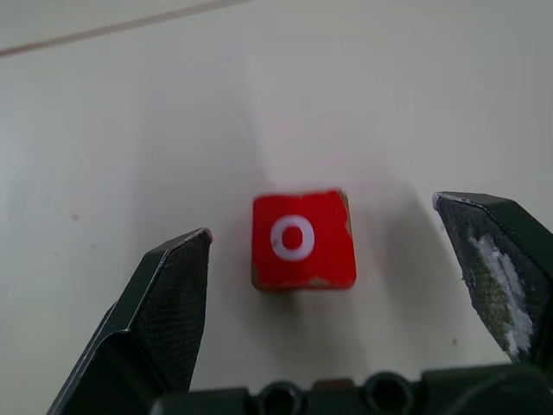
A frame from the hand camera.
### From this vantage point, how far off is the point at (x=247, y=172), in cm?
13.7 cm

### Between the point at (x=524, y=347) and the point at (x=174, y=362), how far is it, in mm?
71 mm

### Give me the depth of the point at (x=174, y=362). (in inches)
2.9 in

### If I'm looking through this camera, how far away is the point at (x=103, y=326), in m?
0.062 m

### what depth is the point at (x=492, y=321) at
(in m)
0.076 m

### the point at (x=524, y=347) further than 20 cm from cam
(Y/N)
N

